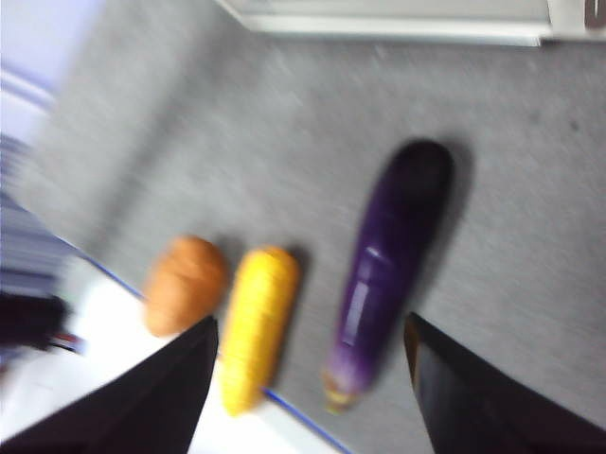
### Range to the eggplant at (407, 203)?
28.7 cm

### so is the eggplant left of the tool tip or what
True or false?
false

